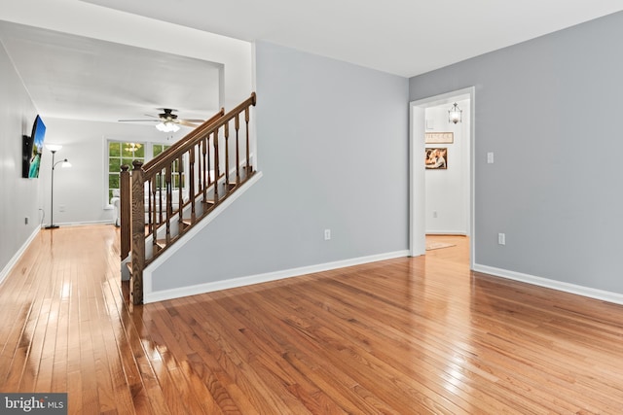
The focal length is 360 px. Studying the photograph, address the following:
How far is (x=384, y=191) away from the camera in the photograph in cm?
499

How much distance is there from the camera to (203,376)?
1.94m

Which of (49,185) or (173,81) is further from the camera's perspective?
(49,185)

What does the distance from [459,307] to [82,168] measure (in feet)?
30.9

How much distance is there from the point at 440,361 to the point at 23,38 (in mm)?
5098

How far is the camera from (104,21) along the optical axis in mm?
3752

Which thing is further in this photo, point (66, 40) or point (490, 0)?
point (66, 40)

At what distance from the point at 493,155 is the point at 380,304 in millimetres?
2331

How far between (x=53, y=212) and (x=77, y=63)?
5431mm

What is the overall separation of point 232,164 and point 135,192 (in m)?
1.77

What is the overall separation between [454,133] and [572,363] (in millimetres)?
6025

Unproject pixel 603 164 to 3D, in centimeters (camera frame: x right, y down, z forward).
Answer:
(266, -39, 329)

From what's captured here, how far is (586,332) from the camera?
2521mm

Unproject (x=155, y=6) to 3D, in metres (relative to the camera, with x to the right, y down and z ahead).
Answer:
(-1.34, -1.73, 3.09)

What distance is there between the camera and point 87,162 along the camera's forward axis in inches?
359

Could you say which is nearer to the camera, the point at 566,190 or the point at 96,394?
the point at 96,394

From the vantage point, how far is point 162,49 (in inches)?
165

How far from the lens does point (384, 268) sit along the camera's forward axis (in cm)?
446

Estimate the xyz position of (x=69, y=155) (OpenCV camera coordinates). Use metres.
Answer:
(-5.97, -1.27, 8.91)

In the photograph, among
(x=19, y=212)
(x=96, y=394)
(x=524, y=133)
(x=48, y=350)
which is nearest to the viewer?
(x=96, y=394)

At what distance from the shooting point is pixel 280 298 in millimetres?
3311

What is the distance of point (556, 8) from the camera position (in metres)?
3.09

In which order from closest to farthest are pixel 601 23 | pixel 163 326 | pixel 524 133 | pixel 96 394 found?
pixel 96 394 → pixel 163 326 → pixel 601 23 → pixel 524 133
